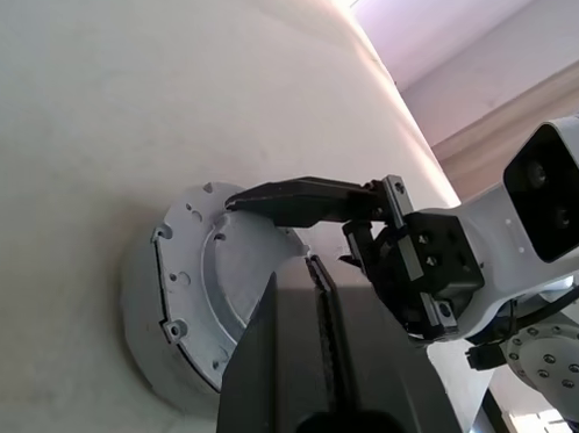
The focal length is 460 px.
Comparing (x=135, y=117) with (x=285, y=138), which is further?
(x=285, y=138)

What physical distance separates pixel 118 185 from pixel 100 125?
3.2cm

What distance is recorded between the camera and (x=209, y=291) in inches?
6.27

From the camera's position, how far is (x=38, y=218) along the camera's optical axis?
0.523ft

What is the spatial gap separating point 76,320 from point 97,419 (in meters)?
0.03

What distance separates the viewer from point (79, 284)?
0.16m

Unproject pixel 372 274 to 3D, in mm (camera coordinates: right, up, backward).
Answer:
(39, -27, -213)

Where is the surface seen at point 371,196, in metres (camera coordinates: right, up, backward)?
(0.039, 0.009, -0.217)

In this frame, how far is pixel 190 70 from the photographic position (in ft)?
0.95

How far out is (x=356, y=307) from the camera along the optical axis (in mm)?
72

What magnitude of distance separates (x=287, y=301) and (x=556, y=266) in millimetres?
153

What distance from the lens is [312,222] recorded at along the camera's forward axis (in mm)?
222

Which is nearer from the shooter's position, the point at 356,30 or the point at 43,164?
the point at 43,164

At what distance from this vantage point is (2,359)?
130 mm

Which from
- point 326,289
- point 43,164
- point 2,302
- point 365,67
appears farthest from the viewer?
point 365,67

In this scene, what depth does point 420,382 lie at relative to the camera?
0.06m

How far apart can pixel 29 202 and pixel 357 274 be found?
132 millimetres

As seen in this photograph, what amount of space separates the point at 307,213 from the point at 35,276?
0.12 meters

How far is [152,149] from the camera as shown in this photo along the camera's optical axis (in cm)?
22.6

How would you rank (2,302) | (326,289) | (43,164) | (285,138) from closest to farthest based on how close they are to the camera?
(326,289) < (2,302) < (43,164) < (285,138)

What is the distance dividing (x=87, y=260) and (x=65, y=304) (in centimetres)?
2.0

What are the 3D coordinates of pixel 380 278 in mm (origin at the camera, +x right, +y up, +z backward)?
(42, -28, -211)
